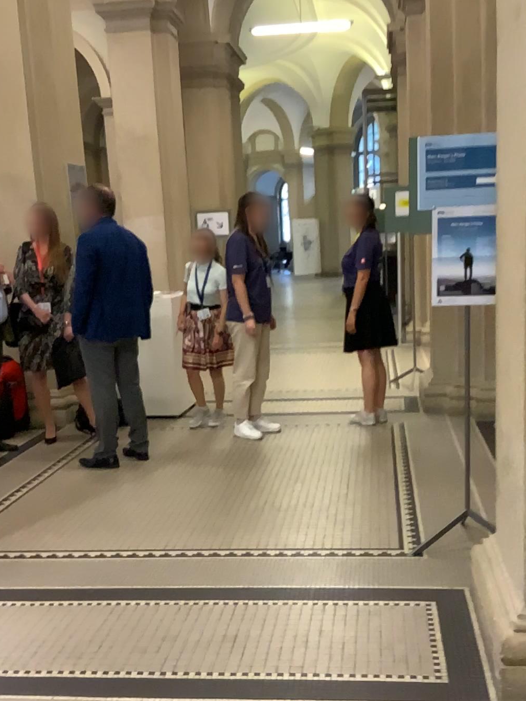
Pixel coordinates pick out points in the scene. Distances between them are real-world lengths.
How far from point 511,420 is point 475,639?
2.68ft

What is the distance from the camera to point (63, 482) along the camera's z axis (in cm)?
495

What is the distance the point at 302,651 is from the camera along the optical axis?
9.43ft

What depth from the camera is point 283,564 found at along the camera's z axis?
3629mm

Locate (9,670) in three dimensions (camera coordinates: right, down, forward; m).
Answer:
(-0.87, 1.09, 2.84)

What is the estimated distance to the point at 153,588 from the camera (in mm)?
3494

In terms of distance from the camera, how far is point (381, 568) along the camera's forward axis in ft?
11.6

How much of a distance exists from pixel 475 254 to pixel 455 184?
1.02ft

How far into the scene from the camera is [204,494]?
4642mm

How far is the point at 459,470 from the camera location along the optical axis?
15.8 ft

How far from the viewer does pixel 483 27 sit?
3038 mm

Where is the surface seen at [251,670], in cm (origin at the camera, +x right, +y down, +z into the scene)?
(-4, 107, 275)

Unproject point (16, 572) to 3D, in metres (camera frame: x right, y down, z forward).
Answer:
(-1.10, 0.99, 3.73)

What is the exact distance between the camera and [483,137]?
11.1 ft
